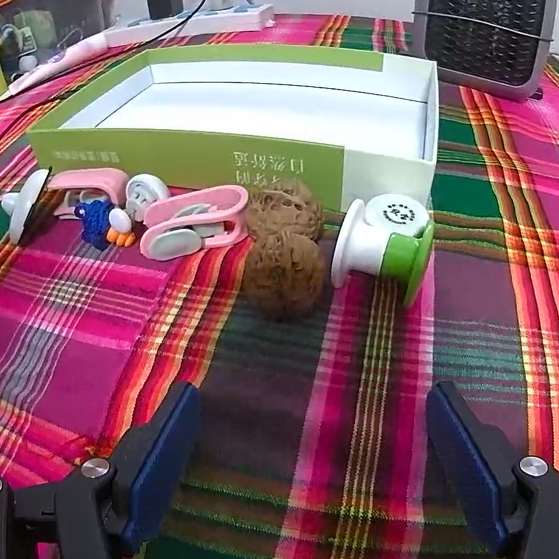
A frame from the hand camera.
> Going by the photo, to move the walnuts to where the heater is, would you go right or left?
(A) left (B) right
B
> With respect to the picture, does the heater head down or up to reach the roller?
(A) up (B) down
B
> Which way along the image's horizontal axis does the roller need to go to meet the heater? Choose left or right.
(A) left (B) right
B
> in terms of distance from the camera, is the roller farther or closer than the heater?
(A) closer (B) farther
A
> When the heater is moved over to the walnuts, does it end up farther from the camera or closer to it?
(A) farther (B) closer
B
